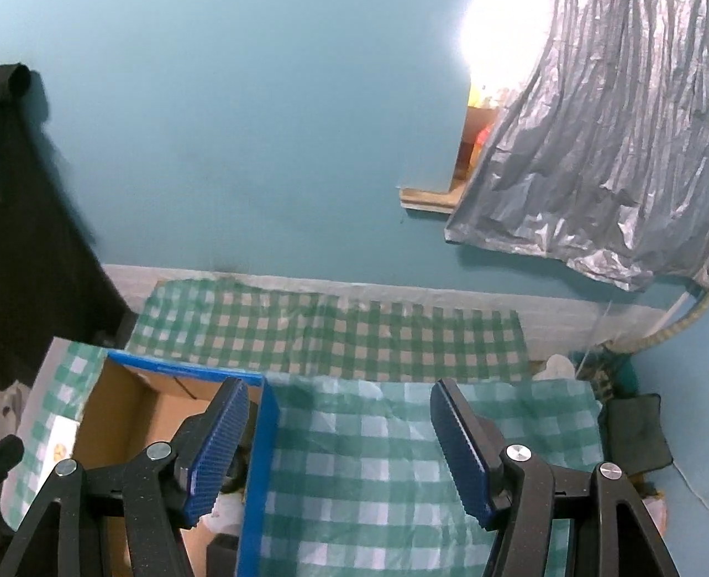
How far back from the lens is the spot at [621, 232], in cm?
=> About 57.7 cm from the camera.
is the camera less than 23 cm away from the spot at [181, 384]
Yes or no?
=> No.
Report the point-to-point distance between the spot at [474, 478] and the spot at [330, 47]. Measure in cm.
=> About 62.4 cm apart.
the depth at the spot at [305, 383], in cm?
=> About 46.6 cm from the camera.
